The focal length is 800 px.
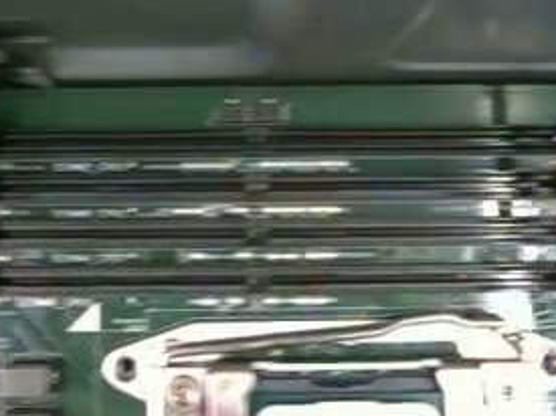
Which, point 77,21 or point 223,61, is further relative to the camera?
point 223,61

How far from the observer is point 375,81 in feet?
0.605

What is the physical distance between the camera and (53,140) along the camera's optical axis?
0.580ft

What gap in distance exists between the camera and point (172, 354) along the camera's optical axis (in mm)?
175

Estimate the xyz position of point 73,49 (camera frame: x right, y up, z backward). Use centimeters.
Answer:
(-4.3, 3.3, -16.4)

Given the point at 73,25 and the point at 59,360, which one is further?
the point at 59,360

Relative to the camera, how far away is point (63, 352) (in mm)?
176

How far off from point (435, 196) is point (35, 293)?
0.092 metres

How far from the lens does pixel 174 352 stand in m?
0.175

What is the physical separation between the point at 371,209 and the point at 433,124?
0.024m

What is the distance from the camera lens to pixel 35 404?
173mm

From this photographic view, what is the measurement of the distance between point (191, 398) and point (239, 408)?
1.1 centimetres

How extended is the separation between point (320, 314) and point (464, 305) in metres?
0.032

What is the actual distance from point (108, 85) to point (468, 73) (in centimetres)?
8.1

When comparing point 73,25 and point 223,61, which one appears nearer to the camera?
point 73,25

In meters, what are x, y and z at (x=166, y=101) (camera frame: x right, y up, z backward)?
(-0.025, 0.024, -0.180)

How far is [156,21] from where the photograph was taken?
0.146 metres

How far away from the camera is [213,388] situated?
0.173 m

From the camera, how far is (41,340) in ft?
0.577

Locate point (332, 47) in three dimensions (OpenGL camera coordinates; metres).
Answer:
(0.011, 0.033, -0.162)
